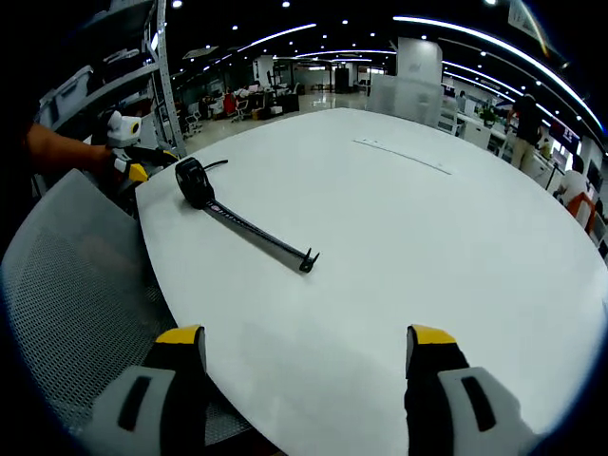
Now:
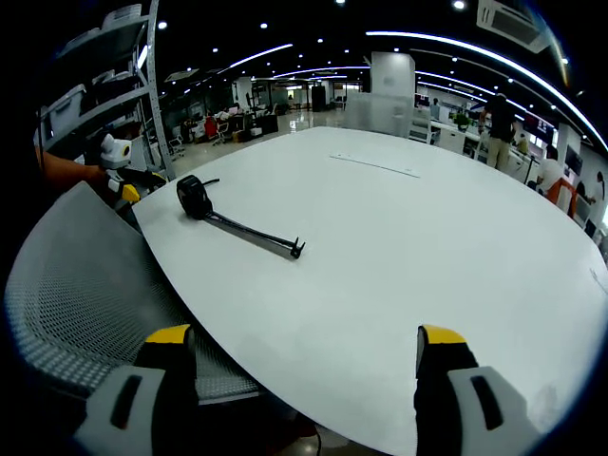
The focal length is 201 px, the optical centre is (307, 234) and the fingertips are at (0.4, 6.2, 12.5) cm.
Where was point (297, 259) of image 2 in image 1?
[307, 273]
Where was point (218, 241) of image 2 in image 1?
[217, 238]
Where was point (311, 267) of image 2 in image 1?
[322, 283]
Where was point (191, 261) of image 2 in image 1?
[184, 261]
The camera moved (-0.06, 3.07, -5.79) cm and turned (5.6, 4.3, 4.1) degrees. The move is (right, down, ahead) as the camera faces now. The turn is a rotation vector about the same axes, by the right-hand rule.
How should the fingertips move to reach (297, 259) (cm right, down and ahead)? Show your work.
Same point in image 1: (307, 273)
Lens distortion: small
Without the rotation = (307, 273) rotated by (-5.6, -4.3, -4.1) degrees = (295, 294)
Disparity in y = 294 − 259 = 35 px
Pixels from centre = 294 − 234 = 60 px
Depth = (focal length × move down − pixels from centre × move ahead) / disparity = (201 × 3.07 − 60 × (-5.79)) / 35 = (617.07 − (-347.4)) / 35 = 964.47 / 35 = 27.6 cm
Right of the camera = (x − centre x) × depth / focal length = (297 − 307) × 27.6 / 201 = -1.4 cm
Down from the camera = (y − centre y) × depth / focal length = (259 − 234) × 27.6 / 201 = 3.4 cm
From the fingertips = (right, down, depth) − fingertips = (-1.4, 3.4, 27.6) − (0.4, 6.2, 12.5) = (-1.8, -2.8, 15.1) cm
Between the fingers? no
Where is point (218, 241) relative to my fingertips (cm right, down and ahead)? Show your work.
Same point in image 1: (217, 238)
Lens distortion: small
Without the rotation = (217, 238) rotated by (-5.6, -4.3, -4.1) degrees = (199, 266)
Disparity in y = 266 − 241 = 25 px
Pixels from centre = 266 − 234 = 32 px
Depth = (focal length × move down − pixels from centre × move ahead) / disparity = (201 × 3.07 − 32 × (-5.79)) / 25 = (617.07 − (-185.28)) / 25 = 802.35 / 25 = 32.1 cm
Right of the camera ≈ -15.3 cm
Down from the camera ≈ 1.2 cm
From the fingertips = (right, down, depth) − fingertips = (-15.3, 1.2, 32.1) − (0.4, 6.2, 12.5) = (-15.7, -5.0, 19.6) cm
Between the fingers? no
